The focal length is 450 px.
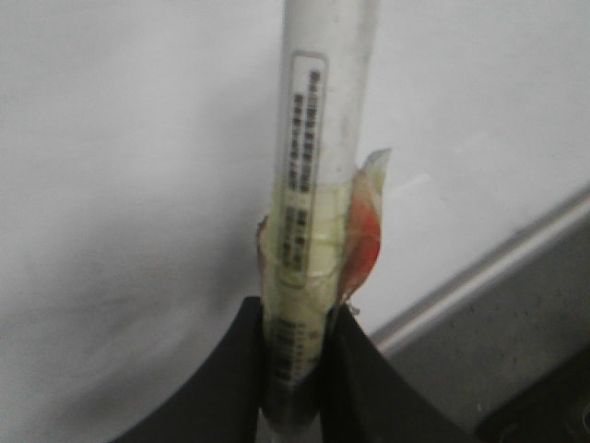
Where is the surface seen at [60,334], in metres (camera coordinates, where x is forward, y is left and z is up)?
(0.153, 0.078, -0.044)

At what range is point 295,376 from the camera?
9.6 cm

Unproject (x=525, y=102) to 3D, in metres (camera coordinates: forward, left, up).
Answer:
(0.171, -0.086, 0.037)

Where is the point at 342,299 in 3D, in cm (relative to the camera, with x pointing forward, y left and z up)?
(10.1, -1.0, -2.1)

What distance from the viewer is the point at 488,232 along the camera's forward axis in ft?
0.667

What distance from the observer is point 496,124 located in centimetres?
17.1

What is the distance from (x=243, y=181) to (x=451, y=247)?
0.339ft

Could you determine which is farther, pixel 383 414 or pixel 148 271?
pixel 148 271

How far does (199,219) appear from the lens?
149mm

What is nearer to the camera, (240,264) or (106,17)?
(106,17)

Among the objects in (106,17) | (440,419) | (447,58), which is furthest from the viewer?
(447,58)

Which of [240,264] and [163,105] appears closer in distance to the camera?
[163,105]

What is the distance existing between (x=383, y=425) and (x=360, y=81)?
0.052 m

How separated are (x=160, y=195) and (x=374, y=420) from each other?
97mm

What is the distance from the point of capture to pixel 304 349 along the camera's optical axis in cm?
9.3

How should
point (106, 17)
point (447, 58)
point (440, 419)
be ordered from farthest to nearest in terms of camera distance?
point (447, 58)
point (106, 17)
point (440, 419)

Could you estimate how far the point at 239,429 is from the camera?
64 mm

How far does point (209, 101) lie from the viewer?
0.131m

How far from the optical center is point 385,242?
0.602 ft

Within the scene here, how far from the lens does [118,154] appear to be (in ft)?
0.426

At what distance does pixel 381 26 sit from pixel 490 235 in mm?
114

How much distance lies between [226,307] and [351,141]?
113 millimetres
